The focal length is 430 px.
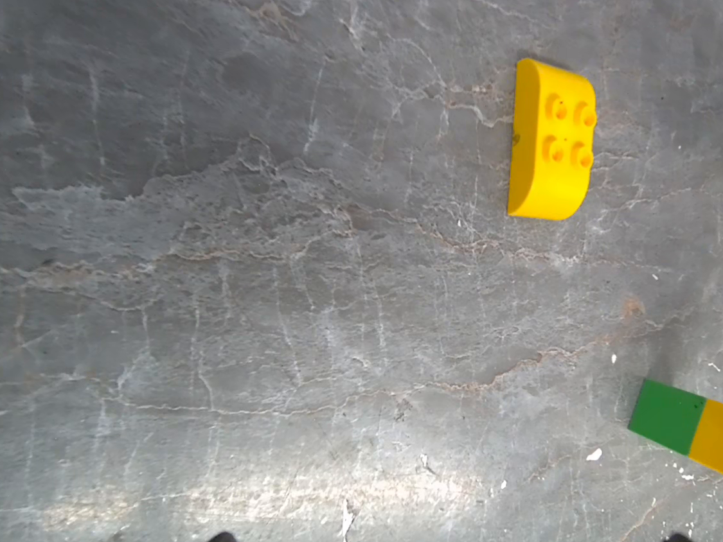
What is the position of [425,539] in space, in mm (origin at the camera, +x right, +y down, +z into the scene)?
(30, 118, 191)

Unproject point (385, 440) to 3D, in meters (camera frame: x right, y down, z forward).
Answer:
(0.012, 0.069, 0.182)

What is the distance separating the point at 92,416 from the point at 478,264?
5.86 inches

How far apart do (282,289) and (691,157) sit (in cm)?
24.1

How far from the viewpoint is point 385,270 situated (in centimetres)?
17.8

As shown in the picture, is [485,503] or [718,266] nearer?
[485,503]

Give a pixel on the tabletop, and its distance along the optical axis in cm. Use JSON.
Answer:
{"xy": [272, 494], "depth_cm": 17.1}

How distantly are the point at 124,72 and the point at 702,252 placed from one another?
0.978 feet

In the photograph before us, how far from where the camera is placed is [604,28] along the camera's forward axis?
0.665ft

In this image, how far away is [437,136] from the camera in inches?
7.14

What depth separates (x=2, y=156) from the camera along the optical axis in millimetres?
146

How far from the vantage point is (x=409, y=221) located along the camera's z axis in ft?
0.590

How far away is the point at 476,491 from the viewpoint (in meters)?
0.198

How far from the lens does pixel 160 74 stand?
154 millimetres

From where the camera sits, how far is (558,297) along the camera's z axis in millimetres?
204

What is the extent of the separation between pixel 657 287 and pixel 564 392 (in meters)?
0.087

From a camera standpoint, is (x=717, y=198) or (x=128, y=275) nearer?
(x=128, y=275)

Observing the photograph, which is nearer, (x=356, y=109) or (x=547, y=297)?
(x=356, y=109)
